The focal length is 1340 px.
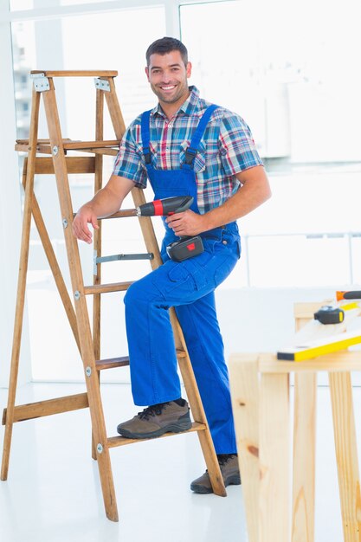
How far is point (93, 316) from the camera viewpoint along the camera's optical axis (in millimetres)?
5669

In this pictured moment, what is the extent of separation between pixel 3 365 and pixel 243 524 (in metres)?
4.06

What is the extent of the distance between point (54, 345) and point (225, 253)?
11.7 feet

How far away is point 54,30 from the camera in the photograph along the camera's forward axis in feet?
26.2

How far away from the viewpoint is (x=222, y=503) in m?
4.90

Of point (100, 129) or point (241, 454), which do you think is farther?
point (100, 129)

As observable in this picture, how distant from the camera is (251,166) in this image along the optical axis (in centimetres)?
492

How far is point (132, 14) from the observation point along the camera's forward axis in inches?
305

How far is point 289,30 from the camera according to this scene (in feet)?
24.3

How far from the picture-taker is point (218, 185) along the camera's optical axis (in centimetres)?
504

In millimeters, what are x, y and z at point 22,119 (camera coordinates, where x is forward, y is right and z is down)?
(8172, -959, -925)

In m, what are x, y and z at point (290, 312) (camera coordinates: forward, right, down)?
(7.74, 0.63, 0.24)

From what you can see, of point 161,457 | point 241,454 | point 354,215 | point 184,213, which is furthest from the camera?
point 354,215

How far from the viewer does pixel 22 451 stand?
6.22 meters

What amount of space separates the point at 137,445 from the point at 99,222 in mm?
1238

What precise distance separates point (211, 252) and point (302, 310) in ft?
6.18

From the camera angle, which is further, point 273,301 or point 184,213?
point 273,301

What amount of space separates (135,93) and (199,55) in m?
0.46

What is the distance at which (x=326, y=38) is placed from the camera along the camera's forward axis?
7.30 meters

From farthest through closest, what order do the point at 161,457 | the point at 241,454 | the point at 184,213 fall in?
1. the point at 161,457
2. the point at 184,213
3. the point at 241,454

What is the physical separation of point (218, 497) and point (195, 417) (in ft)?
1.01

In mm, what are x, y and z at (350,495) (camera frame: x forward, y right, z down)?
(3673, 464, 615)
